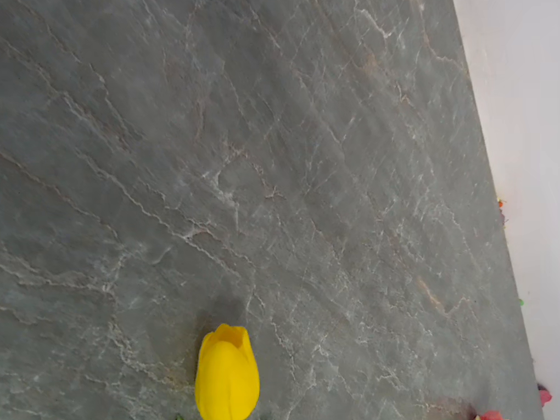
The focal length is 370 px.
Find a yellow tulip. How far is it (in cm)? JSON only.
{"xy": [226, 378], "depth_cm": 18.1}
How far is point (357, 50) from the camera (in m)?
0.273
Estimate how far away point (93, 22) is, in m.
0.157
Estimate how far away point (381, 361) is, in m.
0.322
